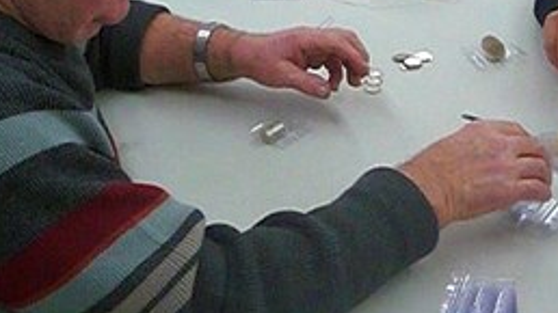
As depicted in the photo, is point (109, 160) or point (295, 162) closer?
point (109, 160)

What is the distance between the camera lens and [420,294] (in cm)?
100

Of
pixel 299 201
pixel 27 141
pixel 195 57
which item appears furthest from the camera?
pixel 195 57

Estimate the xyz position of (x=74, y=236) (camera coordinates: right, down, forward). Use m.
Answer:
(-0.16, 0.06, 0.86)

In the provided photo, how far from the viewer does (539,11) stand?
1.45 meters

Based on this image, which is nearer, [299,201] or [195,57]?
[299,201]

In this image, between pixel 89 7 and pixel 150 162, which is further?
pixel 150 162

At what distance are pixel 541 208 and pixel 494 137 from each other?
3.5 inches

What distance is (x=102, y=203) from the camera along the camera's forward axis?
875 mm

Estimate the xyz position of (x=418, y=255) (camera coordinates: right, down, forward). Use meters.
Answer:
(0.13, 0.09, 1.00)

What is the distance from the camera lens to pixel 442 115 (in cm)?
127

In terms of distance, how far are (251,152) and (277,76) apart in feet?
0.44

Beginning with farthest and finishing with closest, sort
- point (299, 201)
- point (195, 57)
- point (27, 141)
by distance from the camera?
point (195, 57) → point (299, 201) → point (27, 141)

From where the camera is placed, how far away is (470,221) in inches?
42.8

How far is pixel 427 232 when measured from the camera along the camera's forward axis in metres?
1.00

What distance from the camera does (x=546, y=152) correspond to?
45.1 inches

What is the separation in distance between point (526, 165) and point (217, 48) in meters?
0.45

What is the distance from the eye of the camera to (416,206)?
3.31 ft

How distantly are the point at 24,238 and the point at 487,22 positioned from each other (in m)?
0.83

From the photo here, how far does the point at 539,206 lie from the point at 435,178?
0.41 ft

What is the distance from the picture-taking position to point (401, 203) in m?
1.01

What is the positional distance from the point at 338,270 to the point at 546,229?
24 centimetres

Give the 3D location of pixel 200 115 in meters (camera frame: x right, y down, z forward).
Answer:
(-0.09, -0.05, 1.32)
